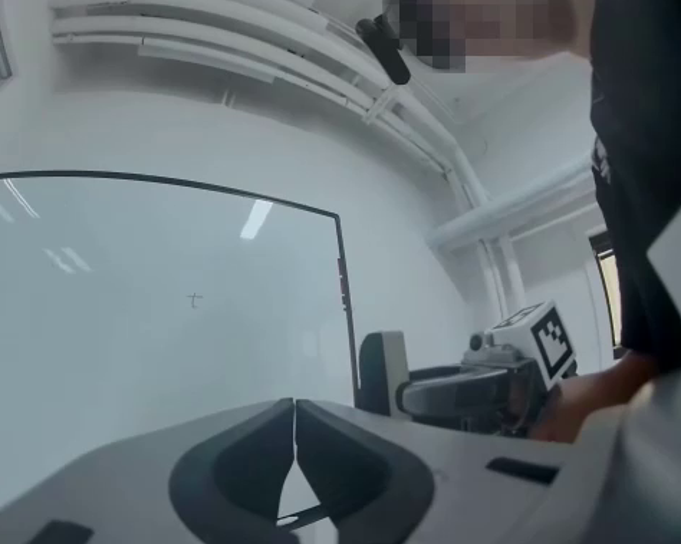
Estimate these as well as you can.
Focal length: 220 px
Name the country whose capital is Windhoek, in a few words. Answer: Namibia
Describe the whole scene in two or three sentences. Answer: A wide-angle view shows a pale room with a large whiteboard on the left and white pipes running along the wall and ceiling. On the right, a person in dark clothing, with their face pixelated, is beside a device that has a black-and-white square marker on it. Dark gripper fingers are in the foreground at the bottom.
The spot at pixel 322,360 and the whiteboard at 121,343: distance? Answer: 49 centimeters
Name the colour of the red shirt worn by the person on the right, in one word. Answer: Black
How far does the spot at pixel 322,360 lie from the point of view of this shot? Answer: 56 centimeters
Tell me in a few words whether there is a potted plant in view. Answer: No, there isn't one.
